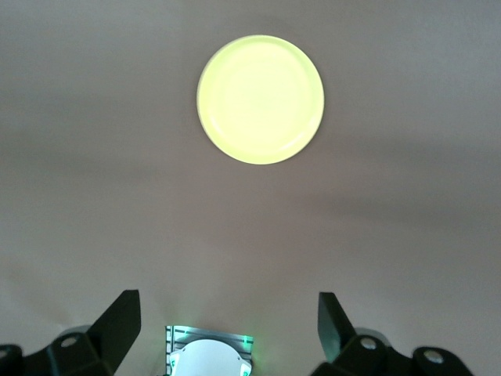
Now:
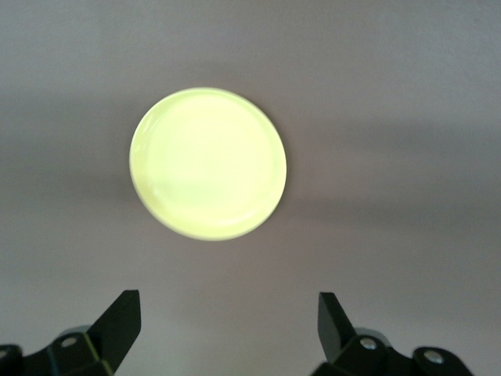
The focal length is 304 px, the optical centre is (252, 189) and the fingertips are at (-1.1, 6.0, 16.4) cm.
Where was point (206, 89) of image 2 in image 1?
[269, 37]
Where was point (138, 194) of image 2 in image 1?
[200, 117]
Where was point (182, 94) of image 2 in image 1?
[249, 39]
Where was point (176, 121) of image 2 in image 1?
[240, 60]
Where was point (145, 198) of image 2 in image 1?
[204, 121]
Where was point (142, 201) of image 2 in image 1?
[202, 124]
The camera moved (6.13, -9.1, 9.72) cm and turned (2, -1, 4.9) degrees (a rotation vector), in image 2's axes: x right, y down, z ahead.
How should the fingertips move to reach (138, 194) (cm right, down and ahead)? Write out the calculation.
Same point in image 1: (200, 117)
Lens distortion: small
Corrected for the turn = (200, 117) rotated by (-2, 1, -4.9) degrees = (200, 133)
Parallax in x = 200 − 138 = 62 px
Pixels from centre = 200 − 252 = -52 px
Depth = (focal length × move right − pixels from centre × move ahead) / parallax = (304 × 6.13 − (-52) × 9.72) / 62 = (1863.52 − (-505.44)) / 62 = 2368.96 / 62 = 38.2 cm
Right of the camera = (x − centre x) × depth / focal length = (138 − 252) × 38.2 / 304 = -14.3 cm
Down from the camera = (y − centre y) × depth / focal length = (194 − 189) × 38.2 / 304 = 0.6 cm
From the fingertips = (right, down, depth) − fingertips = (-14.3, 0.6, 38.2) − (-1.1, 6.0, 16.4) = (-13.2, -5.4, 21.8) cm
If I closed now, would that point be between the fingertips? no
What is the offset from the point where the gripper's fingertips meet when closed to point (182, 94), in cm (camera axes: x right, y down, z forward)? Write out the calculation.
Same point in image 1: (249, 39)
Lens distortion: small
Corrected for the turn = (249, 39) rotated by (-2, 1, -4.9) degrees = (242, 53)
Parallax in x = 242 − 182 = 60 px
Pixels from centre = 242 − 252 = -10 px
Depth = (focal length × move right − pixels from centre × move ahead) / parallax = (304 × 6.13 − (-10) × 9.72) / 60 = (1863.52 − (-97.2)) / 60 = 1960.72 / 60 = 32.7 cm
Right of the camera = (x − centre x) × depth / focal length = (182 − 252) × 32.7 / 304 = -7.5 cm
Down from the camera = (y − centre y) × depth / focal length = (94 − 189) × 32.7 / 304 = -10.2 cm
From the fingertips = (right, down, depth) − fingertips = (-7.5, -10.2, 32.7) − (-1.1, 6.0, 16.4) = (-6.4, -16.2, 16.3) cm
If I closed now, would that point be between the fingertips? no
